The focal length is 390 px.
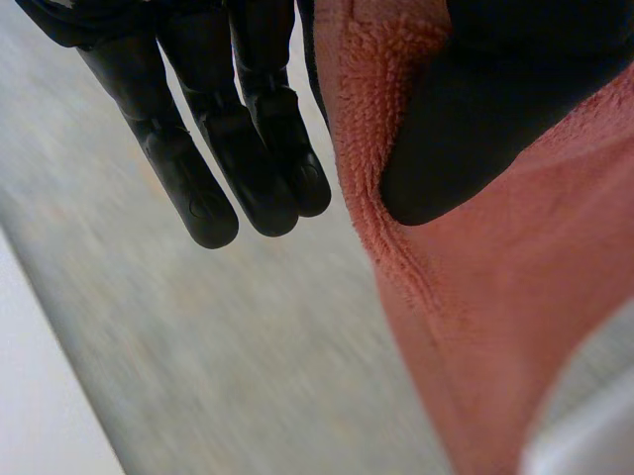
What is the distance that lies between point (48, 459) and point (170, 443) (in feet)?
0.436

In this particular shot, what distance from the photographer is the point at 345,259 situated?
1.741 ft

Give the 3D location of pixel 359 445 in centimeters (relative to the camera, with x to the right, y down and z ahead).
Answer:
(5.2, 25.9, 48.7)

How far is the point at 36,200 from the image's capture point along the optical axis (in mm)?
571

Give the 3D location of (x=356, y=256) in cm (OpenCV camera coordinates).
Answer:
(5.2, 2.2, 53.0)

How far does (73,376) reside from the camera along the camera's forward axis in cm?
50.9

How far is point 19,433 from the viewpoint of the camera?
0.446 metres

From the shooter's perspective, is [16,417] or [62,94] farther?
[62,94]

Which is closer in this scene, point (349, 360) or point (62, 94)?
point (349, 360)

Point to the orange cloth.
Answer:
[495,298]

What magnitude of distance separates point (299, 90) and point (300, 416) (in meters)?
0.457

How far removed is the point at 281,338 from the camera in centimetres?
51.7

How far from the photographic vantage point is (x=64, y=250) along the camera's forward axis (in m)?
0.555

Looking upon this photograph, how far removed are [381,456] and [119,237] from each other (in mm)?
462

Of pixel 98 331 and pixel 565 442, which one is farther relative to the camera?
pixel 98 331

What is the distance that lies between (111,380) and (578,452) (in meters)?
0.566

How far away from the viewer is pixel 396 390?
1.629ft

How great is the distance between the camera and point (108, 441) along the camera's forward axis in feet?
1.629
